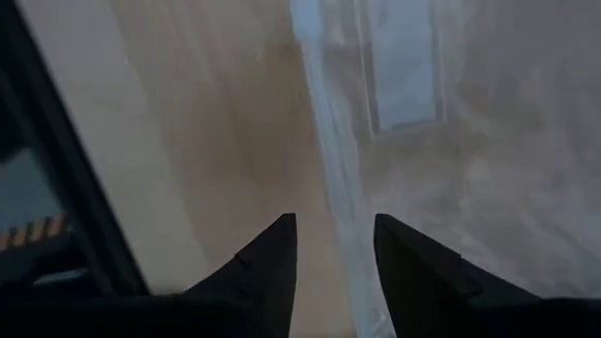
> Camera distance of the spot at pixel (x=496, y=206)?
5 inches
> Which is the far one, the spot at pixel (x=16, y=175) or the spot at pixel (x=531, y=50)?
The spot at pixel (x=16, y=175)
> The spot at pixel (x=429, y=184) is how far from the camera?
5 inches
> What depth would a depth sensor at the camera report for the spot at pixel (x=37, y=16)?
5 inches
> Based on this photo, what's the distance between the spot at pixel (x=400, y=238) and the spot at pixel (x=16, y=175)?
6 inches
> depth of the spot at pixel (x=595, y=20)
4 inches
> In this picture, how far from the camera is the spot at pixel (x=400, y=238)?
3 inches
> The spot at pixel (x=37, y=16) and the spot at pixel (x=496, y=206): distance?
7 inches
